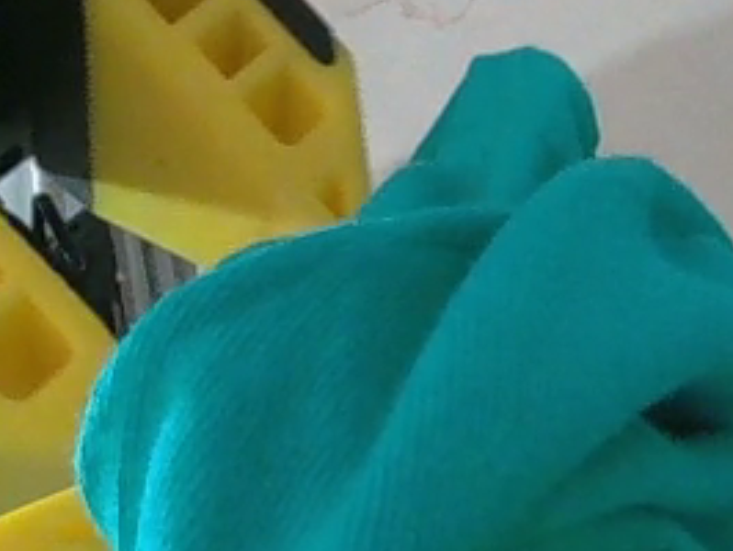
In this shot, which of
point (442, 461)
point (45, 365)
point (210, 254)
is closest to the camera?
point (442, 461)

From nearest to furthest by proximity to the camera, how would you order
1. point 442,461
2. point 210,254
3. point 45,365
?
point 442,461
point 45,365
point 210,254

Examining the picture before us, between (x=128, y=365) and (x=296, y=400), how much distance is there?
0.012m

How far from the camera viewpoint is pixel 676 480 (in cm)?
8.3

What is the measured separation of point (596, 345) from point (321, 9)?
0.484 metres

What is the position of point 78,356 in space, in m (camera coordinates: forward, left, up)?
(0.123, 0.033, -0.009)

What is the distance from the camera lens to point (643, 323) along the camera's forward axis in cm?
7.6

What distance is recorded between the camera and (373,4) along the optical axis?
51.1cm

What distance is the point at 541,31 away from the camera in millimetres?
434

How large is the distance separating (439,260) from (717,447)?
2.8 centimetres

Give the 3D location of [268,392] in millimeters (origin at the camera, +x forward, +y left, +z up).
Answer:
(67, 6, -7)

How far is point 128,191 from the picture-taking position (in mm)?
175

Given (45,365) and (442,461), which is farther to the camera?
(45,365)

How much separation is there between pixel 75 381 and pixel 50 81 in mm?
67

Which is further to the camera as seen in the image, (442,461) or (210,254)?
(210,254)

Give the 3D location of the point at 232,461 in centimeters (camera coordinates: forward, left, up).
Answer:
(6.5, 0.8, -1.1)

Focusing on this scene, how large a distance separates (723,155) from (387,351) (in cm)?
31.1

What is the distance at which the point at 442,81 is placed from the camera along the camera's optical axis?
17.87 inches

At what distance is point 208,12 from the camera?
5.93 inches

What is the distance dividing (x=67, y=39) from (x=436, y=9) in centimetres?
34.1

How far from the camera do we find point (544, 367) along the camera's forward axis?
70 mm

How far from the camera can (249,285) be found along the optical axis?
71 mm
